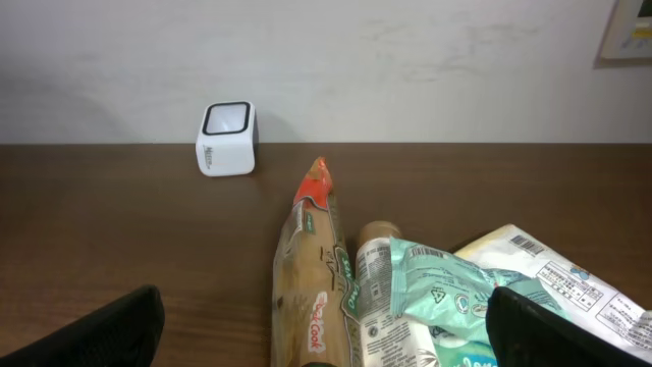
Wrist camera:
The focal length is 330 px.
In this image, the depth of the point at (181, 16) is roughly 22.0 inches.
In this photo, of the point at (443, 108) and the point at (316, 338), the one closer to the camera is the point at (316, 338).
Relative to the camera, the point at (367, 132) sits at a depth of 24.4 inches.
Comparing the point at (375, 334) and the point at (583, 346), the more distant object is the point at (375, 334).
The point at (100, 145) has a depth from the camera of 27.7 inches.
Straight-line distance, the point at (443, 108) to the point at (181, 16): 18.9 inches.
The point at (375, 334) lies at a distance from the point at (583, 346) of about 7.7 inches.
